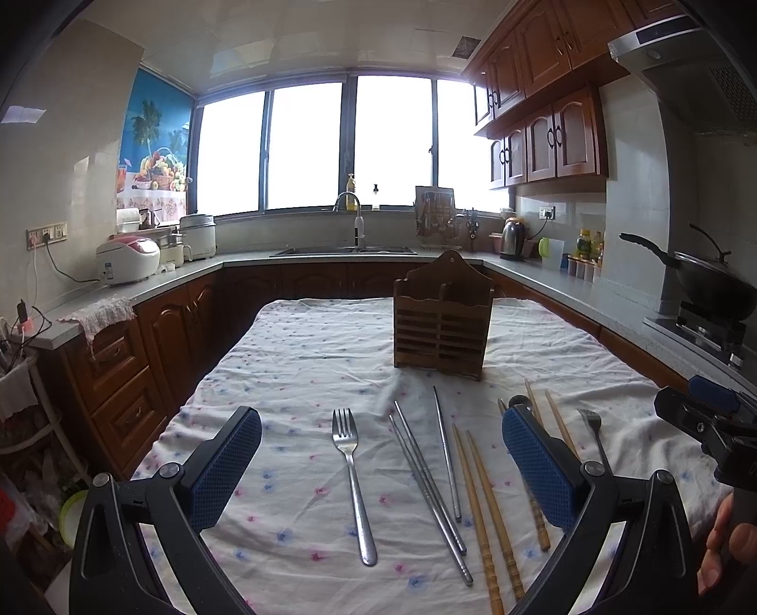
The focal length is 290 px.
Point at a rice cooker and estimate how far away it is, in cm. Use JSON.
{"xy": [195, 227], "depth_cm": 150.0}
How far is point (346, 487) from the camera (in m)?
0.24
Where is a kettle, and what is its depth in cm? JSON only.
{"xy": [514, 233], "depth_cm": 146.9}
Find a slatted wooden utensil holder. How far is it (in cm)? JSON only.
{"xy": [443, 302], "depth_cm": 41.2}
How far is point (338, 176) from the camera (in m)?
1.97
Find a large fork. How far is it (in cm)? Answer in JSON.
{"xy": [343, 424], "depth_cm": 31.9}
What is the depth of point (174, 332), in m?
1.00
